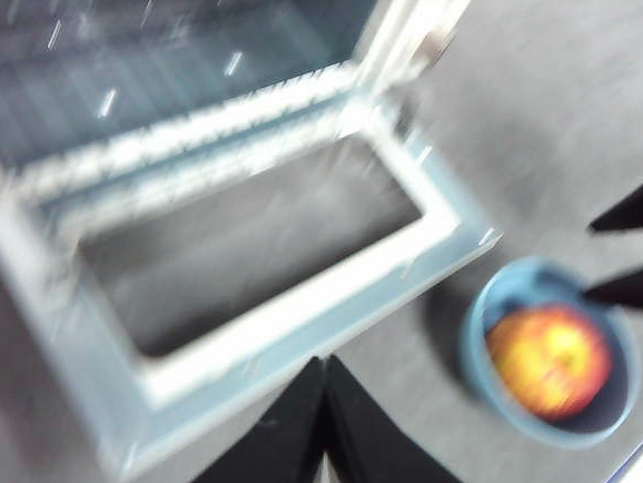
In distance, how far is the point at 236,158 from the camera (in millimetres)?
380

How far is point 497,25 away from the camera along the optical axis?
0.56 metres

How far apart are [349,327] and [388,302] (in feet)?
0.11

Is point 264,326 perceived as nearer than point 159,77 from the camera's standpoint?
Yes

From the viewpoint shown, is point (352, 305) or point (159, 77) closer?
point (352, 305)

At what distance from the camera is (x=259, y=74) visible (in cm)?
42.0

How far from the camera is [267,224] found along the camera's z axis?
1.252ft

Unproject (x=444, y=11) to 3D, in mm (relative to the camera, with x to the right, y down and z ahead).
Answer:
(91, -170, 377)

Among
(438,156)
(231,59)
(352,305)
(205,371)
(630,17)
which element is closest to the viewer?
(205,371)

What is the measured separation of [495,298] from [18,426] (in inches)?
12.71

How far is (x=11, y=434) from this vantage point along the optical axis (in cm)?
28.1

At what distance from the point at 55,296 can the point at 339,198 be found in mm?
217

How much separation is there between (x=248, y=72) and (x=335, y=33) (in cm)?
7.8

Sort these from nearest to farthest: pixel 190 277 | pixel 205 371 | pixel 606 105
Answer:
pixel 205 371, pixel 190 277, pixel 606 105

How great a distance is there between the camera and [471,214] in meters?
0.39

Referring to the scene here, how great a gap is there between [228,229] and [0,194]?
0.470 ft

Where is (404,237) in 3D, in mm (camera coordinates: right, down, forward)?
(60, -3, 363)

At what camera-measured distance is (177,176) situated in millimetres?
352

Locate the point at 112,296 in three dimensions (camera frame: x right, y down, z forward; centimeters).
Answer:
(-13.4, 3.6, 32.8)

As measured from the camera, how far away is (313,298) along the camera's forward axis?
12.57 inches

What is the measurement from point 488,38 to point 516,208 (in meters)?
0.21

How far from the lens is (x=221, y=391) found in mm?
280
